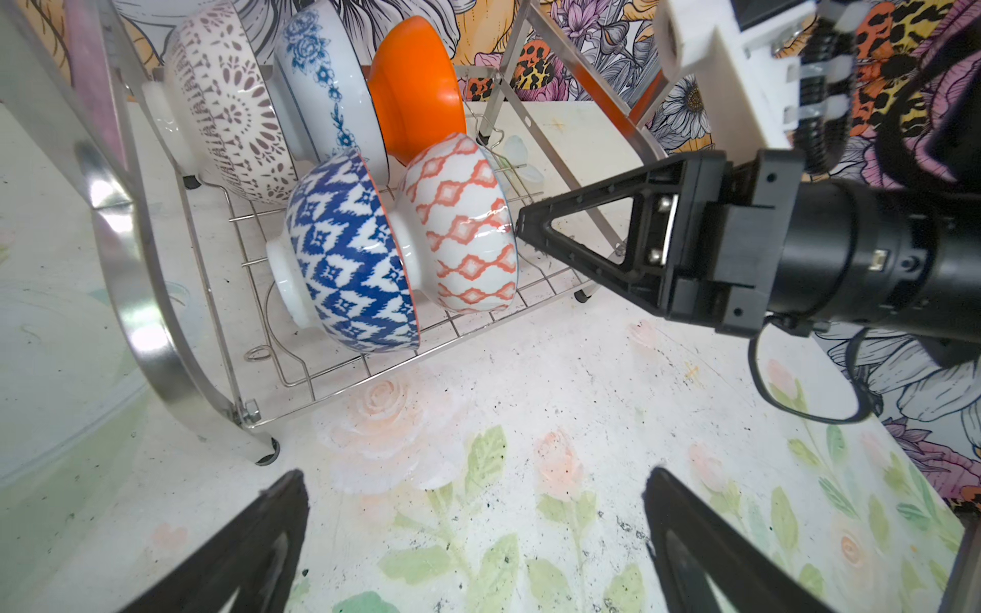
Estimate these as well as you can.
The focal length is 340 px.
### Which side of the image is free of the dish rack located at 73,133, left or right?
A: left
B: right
B

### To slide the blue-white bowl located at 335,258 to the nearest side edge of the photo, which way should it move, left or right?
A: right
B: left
B

